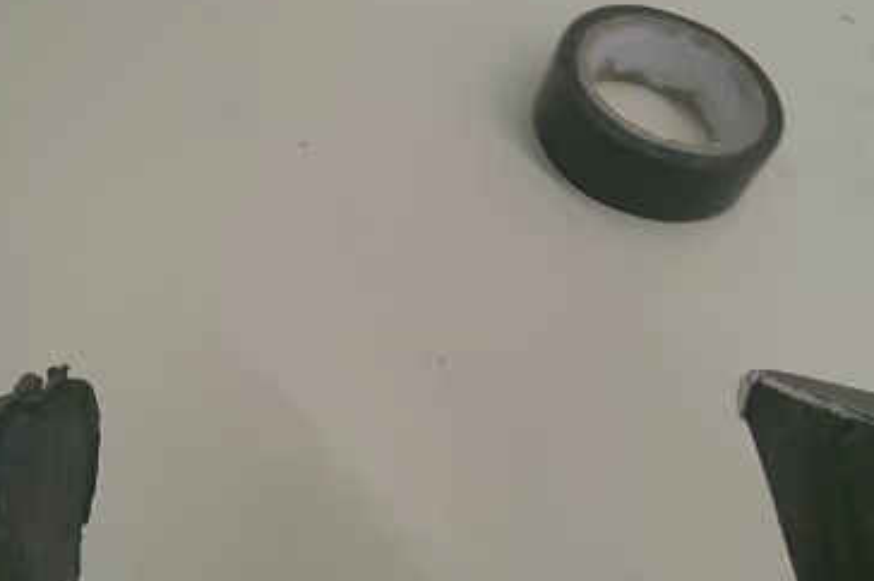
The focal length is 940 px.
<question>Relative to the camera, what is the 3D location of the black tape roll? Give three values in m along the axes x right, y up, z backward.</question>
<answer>0.062, 0.031, -0.194</answer>
